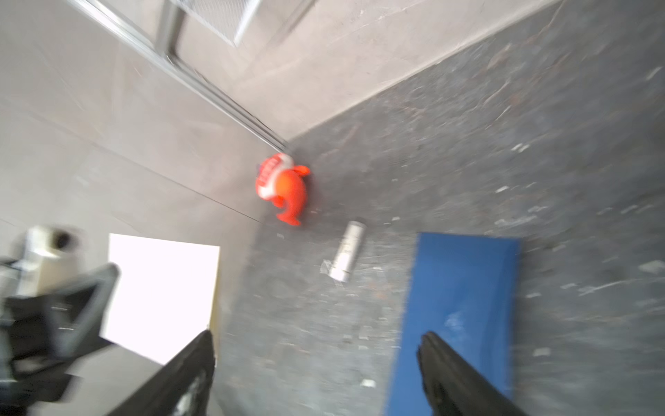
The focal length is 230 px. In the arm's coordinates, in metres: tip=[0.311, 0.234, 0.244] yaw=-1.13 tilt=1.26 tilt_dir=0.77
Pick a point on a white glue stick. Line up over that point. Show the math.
White glue stick: pixel (349, 246)
Where the gripper would land: (485, 375)
Error right in the picture ≈ -0.130 m
Error up in the picture ≈ 0.176 m
Picture right, in the arm's axes = (cos(yaw), sin(yaw)) = (cos(-1.13), sin(-1.13)) = (0.427, -0.904)
Picture up, in the arm's axes = (-sin(yaw), cos(yaw)) = (0.904, 0.427)
Move = error right × picture right + error up × picture up = -0.130 × (0.427, -0.904) + 0.176 × (0.904, 0.427) = (0.104, 0.193) m
Goal = tip + move = (0.311, 0.234) + (0.104, 0.193) = (0.415, 0.427) m
Distance to move = √(0.104² + 0.193²) = 0.219 m
Lined up before moving (within 0.02 m)? 0.219 ≥ 0.02, so no
